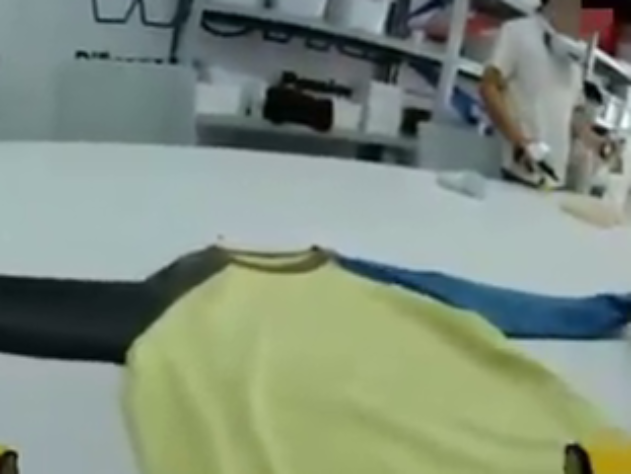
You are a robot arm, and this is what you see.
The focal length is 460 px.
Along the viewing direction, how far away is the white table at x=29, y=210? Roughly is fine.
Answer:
0.5 meters
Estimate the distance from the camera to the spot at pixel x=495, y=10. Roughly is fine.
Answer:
2.8 meters
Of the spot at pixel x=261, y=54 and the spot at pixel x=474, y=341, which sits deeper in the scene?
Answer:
the spot at pixel x=261, y=54
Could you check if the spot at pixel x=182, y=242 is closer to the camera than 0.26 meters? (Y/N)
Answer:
N
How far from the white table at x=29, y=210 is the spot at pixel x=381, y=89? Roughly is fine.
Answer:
2.3 meters
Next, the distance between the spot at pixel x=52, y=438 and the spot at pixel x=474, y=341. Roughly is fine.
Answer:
0.3 meters
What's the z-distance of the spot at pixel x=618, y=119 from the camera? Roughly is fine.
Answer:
3.7 meters
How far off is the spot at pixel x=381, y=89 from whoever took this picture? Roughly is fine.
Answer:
2.5 meters
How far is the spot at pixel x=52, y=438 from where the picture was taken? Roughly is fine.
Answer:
0.2 meters
